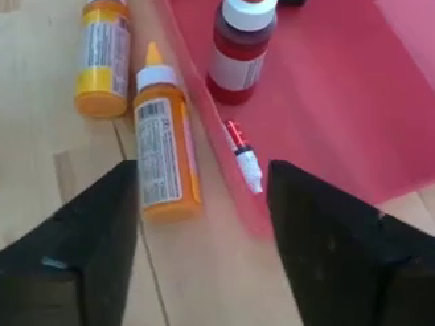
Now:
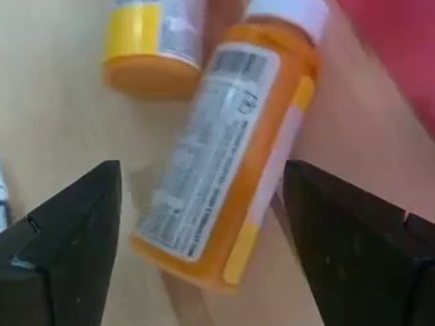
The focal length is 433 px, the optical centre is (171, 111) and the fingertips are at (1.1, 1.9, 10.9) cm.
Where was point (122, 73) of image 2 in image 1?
[89, 100]
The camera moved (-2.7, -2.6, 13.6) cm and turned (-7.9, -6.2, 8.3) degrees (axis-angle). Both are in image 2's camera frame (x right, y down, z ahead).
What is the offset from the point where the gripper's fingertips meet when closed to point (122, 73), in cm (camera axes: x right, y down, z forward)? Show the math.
Match in image 1: (89, 100)
Lens distortion: too large to triangulate
Estimated depth ≈ 14.3 cm
Right of the camera = (x - centre x) * depth / focal length = (122 - 171) * 14.3 / 433 = -1.6 cm
Down from the camera = (y - centre y) * depth / focal length = (73 - 111) * 14.3 / 433 = -1.3 cm
From the fingertips = (right, down, depth) - fingertips = (-1.6, -1.3, 14.3) - (1.1, 1.9, 10.9) = (-2.7, -3.2, 3.4) cm
Between the fingers? no
